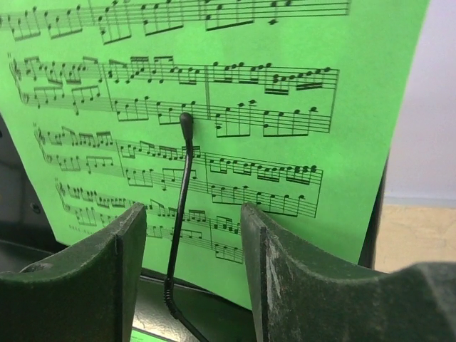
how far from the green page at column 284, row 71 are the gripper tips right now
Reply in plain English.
Measured from the fingertips, the green page at column 284, row 71 is 7.3 cm away.
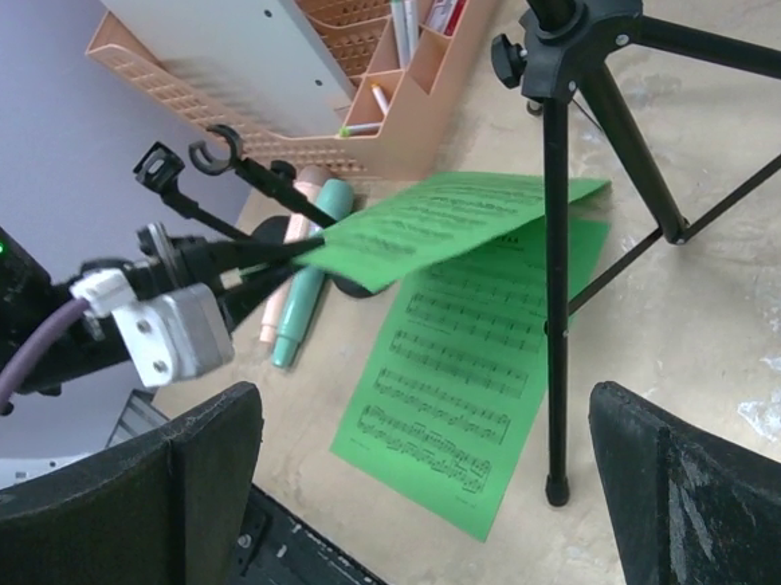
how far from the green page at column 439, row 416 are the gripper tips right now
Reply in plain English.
Measured from the fingertips, the green page at column 439, row 416 is 40.8 cm away.
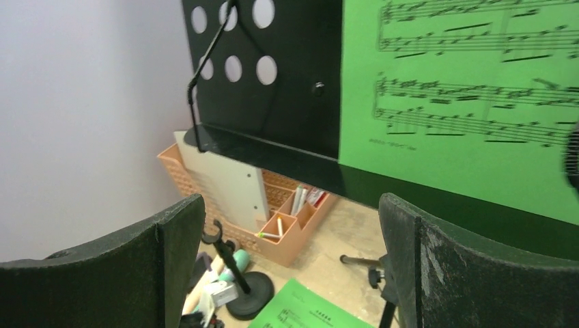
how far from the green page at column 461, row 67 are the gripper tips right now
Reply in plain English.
Measured from the fingertips, the green page at column 461, row 67 is 10.5 cm away.
